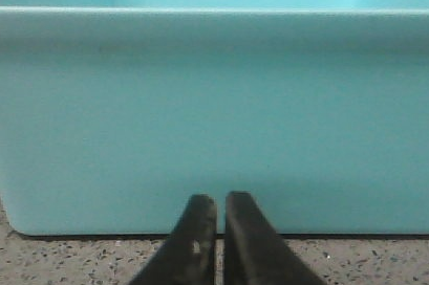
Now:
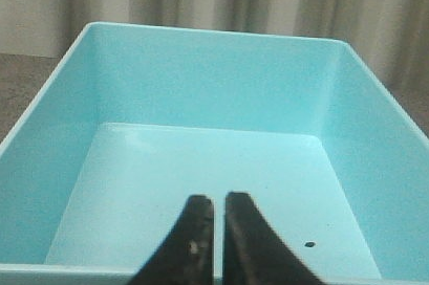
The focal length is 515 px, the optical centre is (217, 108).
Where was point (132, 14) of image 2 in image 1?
out of view
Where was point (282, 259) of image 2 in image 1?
on the gripper
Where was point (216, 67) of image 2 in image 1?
out of view
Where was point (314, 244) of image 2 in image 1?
hidden
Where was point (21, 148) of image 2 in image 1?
out of view
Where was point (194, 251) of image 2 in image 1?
on the gripper
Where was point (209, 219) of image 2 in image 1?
on the gripper
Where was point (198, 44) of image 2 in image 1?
out of view
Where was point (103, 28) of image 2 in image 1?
out of view
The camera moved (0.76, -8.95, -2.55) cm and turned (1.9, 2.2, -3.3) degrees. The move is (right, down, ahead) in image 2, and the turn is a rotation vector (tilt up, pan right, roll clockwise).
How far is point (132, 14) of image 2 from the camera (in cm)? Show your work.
Match in image 1: out of view, so can't triangulate
Depth by eye ≈ 64.1 cm
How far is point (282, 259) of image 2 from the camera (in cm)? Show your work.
Match in image 1: it moves with the camera, so can't triangulate
Depth by eye ≈ 8.2 cm
